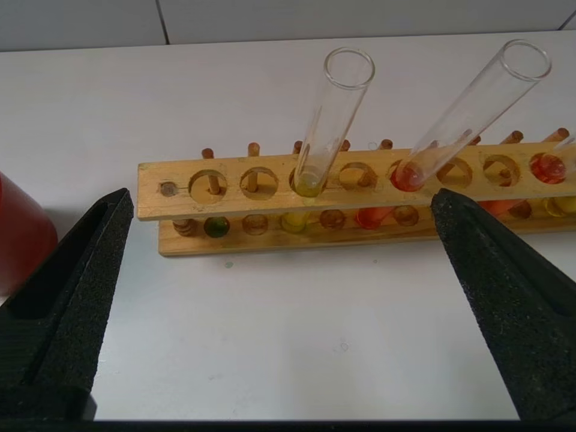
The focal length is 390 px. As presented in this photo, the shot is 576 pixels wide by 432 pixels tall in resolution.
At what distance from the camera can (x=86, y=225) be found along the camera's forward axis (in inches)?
3.70

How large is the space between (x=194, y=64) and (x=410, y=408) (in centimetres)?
34.6

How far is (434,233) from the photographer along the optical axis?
0.315 metres

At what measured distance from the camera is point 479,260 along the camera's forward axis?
0.334 ft

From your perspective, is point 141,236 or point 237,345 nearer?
point 237,345

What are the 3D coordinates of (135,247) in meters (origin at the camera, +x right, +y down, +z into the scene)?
(-0.121, 0.025, 0.299)

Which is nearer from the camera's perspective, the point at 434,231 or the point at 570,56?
the point at 434,231

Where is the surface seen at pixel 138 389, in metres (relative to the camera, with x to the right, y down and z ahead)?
(-0.103, 0.120, 0.259)

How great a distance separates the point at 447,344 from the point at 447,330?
0.034 ft

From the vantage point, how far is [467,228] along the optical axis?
0.108 metres

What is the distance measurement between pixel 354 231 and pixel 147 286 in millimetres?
166

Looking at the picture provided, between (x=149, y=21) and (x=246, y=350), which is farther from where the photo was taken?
(x=149, y=21)

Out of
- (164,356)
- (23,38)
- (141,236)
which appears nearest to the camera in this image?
(164,356)

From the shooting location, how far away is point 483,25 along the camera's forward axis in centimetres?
41.3

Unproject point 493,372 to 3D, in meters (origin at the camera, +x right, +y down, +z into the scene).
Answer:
(0.146, 0.112, 0.290)

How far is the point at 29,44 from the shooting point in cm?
35.4

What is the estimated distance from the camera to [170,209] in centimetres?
21.8

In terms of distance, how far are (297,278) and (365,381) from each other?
0.283ft

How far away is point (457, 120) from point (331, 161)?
58mm

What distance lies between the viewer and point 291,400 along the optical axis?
26.8 cm

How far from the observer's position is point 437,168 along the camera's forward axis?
0.707 ft

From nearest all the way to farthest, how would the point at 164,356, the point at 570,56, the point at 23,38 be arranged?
the point at 164,356, the point at 23,38, the point at 570,56

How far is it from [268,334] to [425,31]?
0.341 m
